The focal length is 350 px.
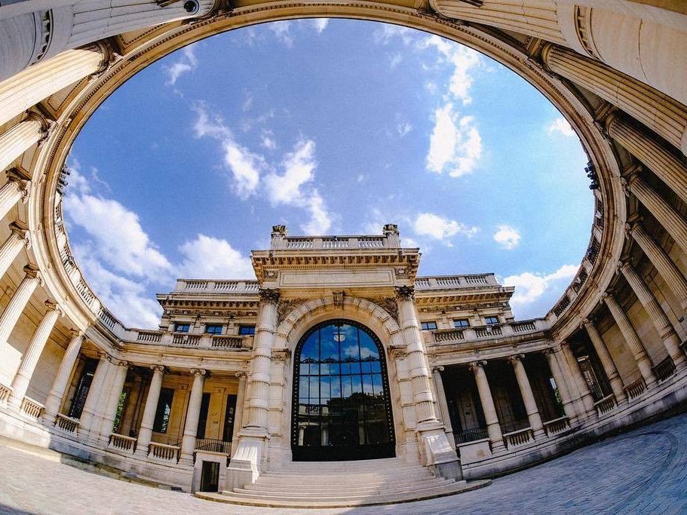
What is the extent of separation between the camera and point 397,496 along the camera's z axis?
11060 mm

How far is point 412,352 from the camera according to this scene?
58.9 feet

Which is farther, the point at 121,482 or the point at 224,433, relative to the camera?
the point at 224,433

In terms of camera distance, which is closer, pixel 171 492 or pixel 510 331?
pixel 171 492

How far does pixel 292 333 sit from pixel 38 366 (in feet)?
44.2

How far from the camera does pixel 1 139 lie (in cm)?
1066

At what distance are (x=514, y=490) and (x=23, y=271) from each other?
21.2 metres

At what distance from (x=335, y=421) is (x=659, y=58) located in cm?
1796

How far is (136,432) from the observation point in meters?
21.3

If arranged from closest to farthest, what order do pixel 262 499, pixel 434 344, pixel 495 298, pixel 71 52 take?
pixel 71 52, pixel 262 499, pixel 434 344, pixel 495 298

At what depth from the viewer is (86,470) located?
1541 cm

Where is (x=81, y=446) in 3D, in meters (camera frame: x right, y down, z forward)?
(-12.02, 8.72, 16.15)

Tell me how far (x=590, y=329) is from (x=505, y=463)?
8691mm

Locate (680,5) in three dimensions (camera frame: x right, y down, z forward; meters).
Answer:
(3.57, -2.67, 3.66)

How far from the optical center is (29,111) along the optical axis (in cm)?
1138

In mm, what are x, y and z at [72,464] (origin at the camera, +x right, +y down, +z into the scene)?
(-11530, 8800, 14938)

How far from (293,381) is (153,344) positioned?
8976 millimetres

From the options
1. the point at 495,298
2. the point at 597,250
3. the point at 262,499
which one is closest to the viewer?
the point at 262,499

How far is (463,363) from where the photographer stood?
68.6ft

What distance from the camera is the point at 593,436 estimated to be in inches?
643

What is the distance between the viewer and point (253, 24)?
495 inches

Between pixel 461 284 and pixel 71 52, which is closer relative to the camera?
pixel 71 52

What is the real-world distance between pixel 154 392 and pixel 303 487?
1188 centimetres
